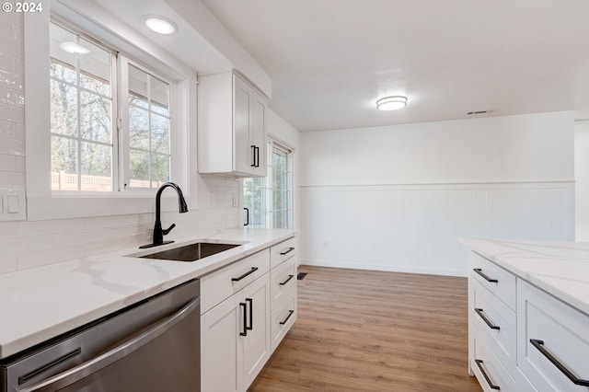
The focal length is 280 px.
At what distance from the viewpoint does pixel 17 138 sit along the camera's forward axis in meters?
1.08

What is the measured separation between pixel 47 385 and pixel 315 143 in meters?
4.53

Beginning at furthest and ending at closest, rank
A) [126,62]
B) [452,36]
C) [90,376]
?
[452,36], [126,62], [90,376]

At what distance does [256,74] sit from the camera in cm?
242

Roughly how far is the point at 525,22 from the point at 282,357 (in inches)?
114

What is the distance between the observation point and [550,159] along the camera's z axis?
3885 millimetres

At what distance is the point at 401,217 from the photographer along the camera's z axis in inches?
173

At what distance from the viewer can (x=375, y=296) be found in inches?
131

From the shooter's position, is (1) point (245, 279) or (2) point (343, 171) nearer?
(1) point (245, 279)

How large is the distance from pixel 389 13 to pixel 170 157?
1781 millimetres

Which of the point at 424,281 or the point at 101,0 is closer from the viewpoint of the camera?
the point at 101,0

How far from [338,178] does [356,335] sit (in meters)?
2.78

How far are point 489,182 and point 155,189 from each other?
436cm

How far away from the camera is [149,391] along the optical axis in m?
0.91

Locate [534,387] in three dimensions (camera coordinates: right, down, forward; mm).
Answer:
(869, 695, 1007)

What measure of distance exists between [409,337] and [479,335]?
859 millimetres

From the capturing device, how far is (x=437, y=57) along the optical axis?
2.35 m

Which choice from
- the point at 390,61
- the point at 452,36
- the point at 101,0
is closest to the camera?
the point at 101,0

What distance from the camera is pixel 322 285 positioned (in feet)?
12.3

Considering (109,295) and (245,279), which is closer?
(109,295)

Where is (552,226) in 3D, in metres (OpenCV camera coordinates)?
(3.57, 0.43, 3.85)

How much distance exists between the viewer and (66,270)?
1106mm

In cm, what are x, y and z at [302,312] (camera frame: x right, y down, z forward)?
(8, 120, 287)
